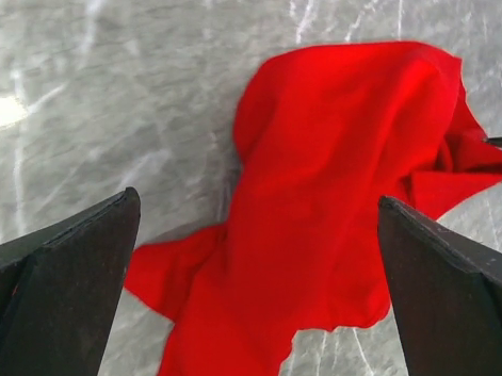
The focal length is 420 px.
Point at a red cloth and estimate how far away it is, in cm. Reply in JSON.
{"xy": [344, 125], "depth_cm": 28.3}
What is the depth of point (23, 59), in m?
0.25
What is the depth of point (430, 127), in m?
0.28
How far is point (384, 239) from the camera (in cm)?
14.2
